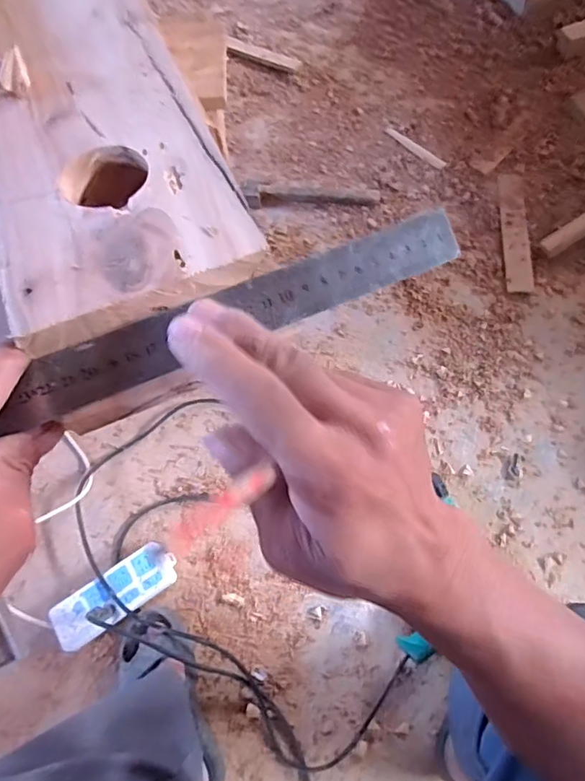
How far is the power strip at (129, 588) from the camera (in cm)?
80.5
